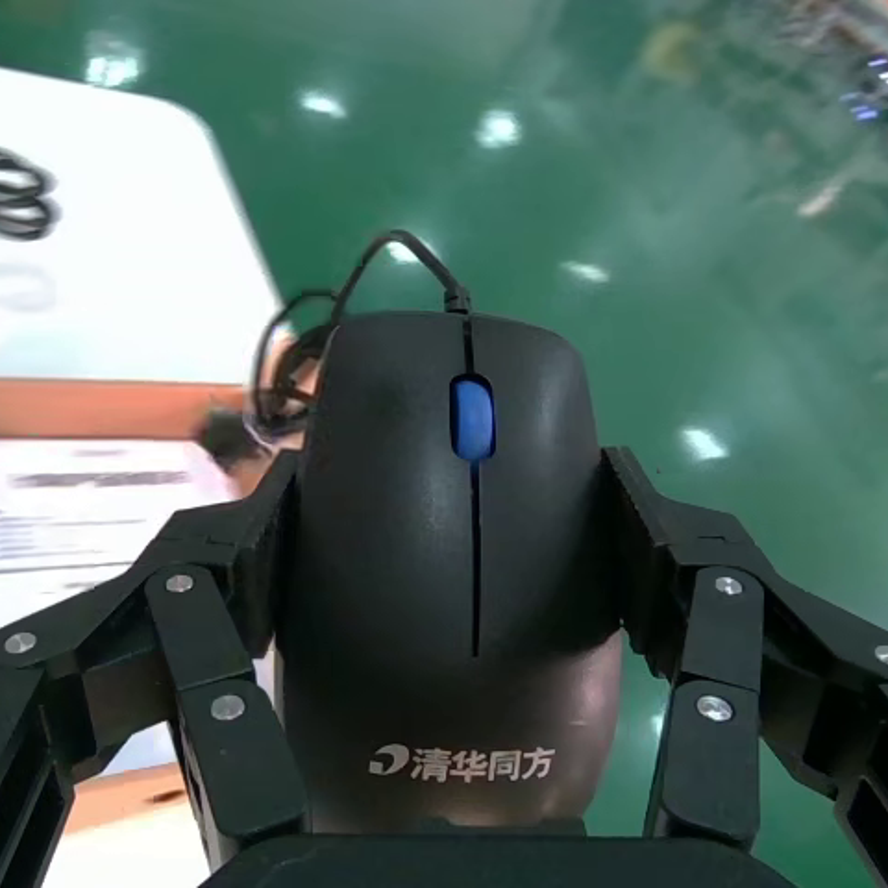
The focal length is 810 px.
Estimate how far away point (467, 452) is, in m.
0.133
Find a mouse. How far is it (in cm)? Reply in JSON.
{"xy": [446, 609], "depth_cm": 12.5}
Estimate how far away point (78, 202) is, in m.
0.678
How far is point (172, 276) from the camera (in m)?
0.680
